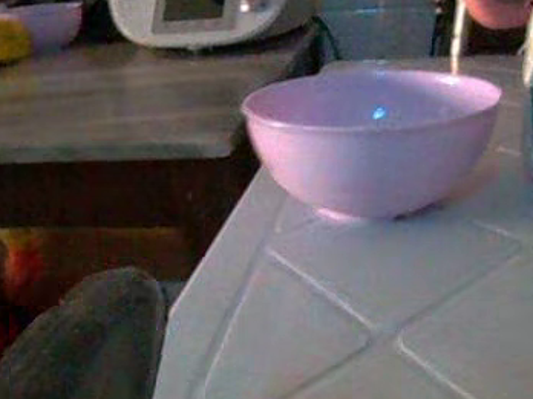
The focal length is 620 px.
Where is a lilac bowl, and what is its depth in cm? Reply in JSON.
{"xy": [369, 142], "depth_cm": 28.8}
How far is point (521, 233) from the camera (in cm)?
32.0
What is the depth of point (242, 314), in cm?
27.0
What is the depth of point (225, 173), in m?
0.54
